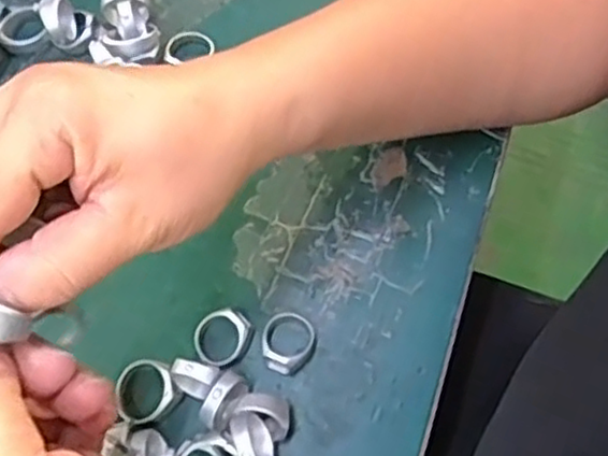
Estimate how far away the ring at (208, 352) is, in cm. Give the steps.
Endpoints: (222, 308), (222, 369)
Physical size ≈ 2.5 cm
Size in pixels = 369 − 308 = 61 px
Focal length ≈ 730 px
Depth = focal length × physical size / size in pixels = 730 × 2.5 / 61 = 29.9 cm
